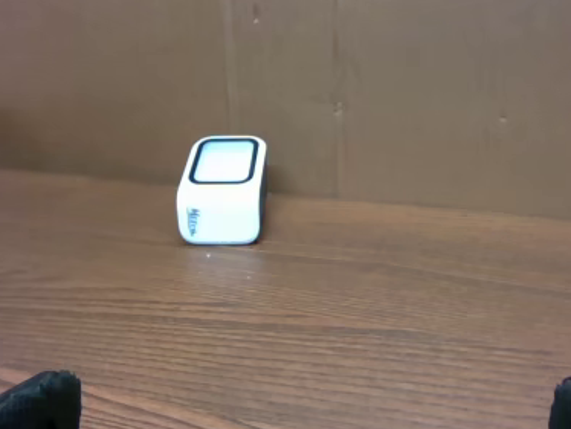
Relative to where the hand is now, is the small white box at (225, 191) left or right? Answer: Left for the small white box.
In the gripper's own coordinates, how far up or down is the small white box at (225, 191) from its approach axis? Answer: You'd move 12.2 centimeters down.
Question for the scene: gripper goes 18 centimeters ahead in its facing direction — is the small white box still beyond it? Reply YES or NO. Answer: YES.
